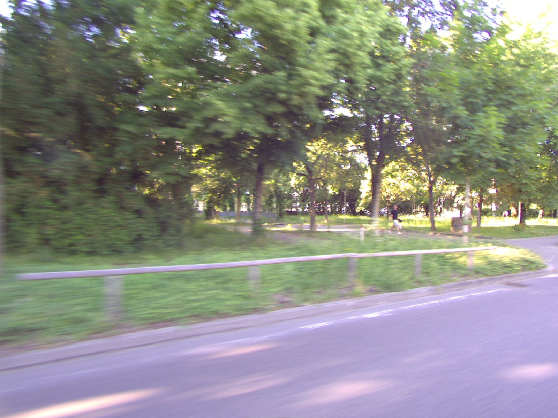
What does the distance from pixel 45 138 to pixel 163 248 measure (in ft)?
13.9

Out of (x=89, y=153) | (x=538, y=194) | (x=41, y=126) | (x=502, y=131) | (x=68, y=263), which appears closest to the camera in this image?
(x=41, y=126)

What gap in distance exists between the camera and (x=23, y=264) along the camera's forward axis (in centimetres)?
868

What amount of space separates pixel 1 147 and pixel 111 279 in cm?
492

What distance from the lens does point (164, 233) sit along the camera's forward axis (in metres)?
11.4

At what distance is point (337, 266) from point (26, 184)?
8338 mm

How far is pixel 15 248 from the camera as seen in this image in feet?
30.7

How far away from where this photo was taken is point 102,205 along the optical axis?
31.4ft

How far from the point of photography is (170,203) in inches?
443

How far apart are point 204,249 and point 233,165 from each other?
304 centimetres

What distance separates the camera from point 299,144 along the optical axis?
10.0 metres

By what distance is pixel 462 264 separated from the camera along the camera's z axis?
870 cm

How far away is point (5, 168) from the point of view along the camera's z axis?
9242 mm

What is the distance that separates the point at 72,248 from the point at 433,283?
893 cm

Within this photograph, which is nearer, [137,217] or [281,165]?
[137,217]

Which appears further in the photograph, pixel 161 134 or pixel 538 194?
pixel 538 194

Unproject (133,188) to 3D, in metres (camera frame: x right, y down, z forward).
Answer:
(-4.55, -0.62, 10.82)

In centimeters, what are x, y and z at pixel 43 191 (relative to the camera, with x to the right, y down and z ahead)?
(-641, -47, 950)

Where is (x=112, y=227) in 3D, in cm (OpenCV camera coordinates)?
(-468, 52, 979)

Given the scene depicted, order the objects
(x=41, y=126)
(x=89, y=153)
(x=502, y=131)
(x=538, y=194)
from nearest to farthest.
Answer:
(x=41, y=126)
(x=502, y=131)
(x=89, y=153)
(x=538, y=194)

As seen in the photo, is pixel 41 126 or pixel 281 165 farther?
pixel 281 165

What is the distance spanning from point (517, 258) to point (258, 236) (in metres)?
8.10

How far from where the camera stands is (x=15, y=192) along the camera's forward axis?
874 cm
